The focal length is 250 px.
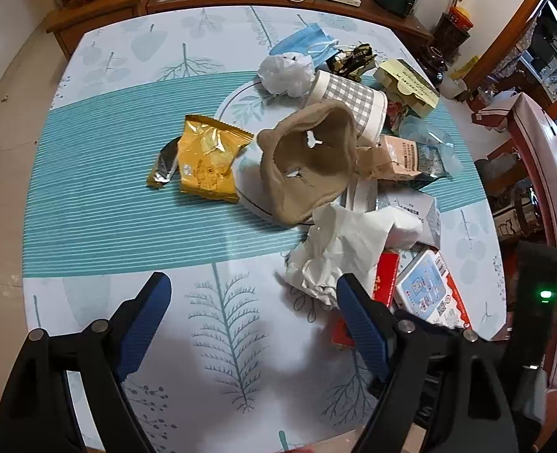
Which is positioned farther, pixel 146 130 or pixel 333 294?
pixel 146 130

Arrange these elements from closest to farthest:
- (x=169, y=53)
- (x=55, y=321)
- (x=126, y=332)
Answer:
(x=126, y=332)
(x=55, y=321)
(x=169, y=53)

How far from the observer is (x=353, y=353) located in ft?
0.707

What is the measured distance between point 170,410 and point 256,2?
1.390 meters

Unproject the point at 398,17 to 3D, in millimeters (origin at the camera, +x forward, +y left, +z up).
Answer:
(1078, -869, 1369)

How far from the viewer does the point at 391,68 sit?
25.6 centimetres

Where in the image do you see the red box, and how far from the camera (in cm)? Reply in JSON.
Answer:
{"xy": [386, 279], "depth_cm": 19.7}

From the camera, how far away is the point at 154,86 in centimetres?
24.5

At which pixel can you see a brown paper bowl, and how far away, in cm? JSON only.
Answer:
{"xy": [310, 162], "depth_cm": 24.2}

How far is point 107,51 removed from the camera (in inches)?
9.69

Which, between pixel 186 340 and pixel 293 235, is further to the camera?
pixel 293 235

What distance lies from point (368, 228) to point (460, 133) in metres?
0.376

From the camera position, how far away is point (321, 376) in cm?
20.5

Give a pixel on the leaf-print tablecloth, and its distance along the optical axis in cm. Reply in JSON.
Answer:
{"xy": [99, 210], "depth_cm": 20.2}

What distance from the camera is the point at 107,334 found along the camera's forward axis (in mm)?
67

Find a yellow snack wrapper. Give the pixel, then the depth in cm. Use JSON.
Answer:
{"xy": [208, 158], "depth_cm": 21.4}

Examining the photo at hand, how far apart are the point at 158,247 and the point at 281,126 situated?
0.150 m

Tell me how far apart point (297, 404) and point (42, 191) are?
360mm

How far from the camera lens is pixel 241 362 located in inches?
7.72

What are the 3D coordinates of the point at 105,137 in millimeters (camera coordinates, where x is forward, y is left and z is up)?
(219, 196, 99)

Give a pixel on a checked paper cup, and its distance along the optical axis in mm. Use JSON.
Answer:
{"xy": [349, 93], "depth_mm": 239}

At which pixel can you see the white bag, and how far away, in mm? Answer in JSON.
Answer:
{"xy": [341, 243], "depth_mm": 171}

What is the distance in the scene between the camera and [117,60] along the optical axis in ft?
0.806
